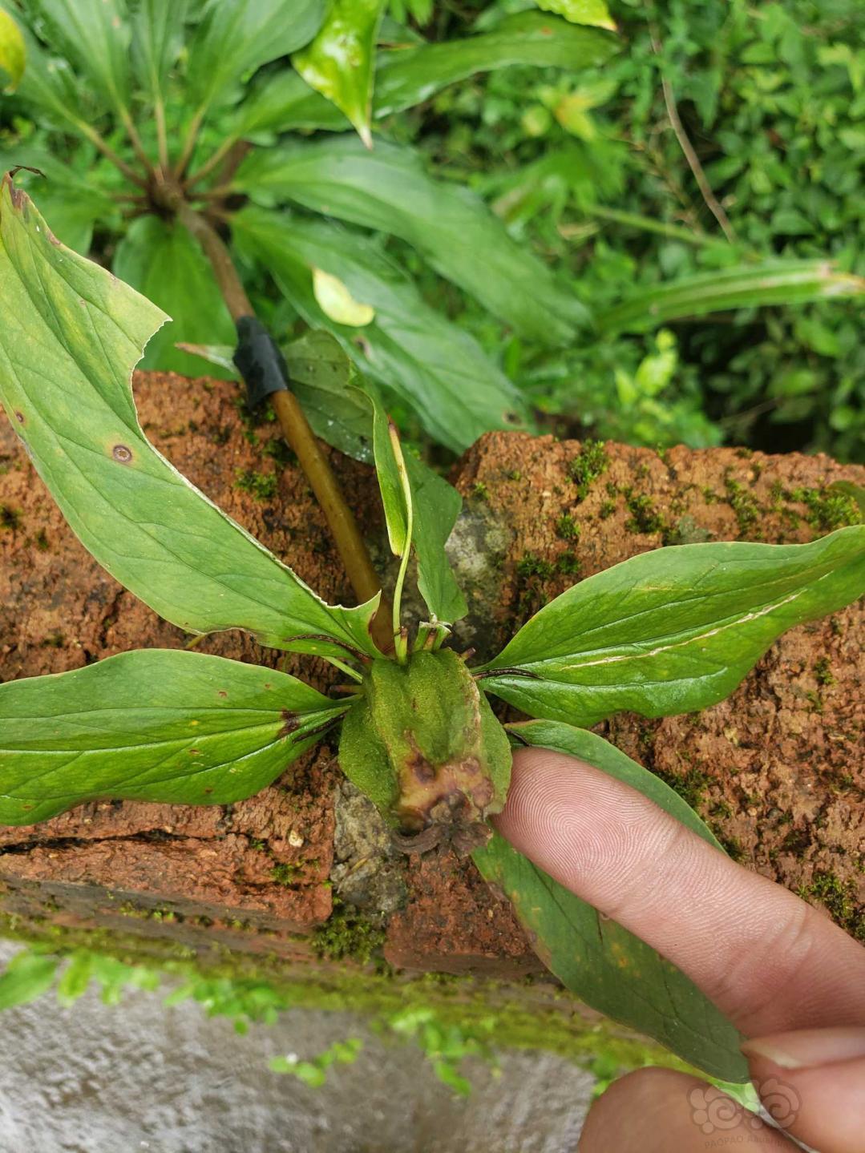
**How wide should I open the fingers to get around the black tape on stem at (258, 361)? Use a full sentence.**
To fit around the black tape on stem at (258, 361), the fingers should spread 0.8 centimeters.

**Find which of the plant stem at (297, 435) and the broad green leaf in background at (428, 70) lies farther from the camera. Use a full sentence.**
In terms of distance to the camera, between the plant stem at (297, 435) and the broad green leaf in background at (428, 70) the larger belongs to the broad green leaf in background.

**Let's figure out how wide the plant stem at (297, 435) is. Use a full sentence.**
The physical width of the plant stem at (297, 435) comes out to 0.4 centimeters.

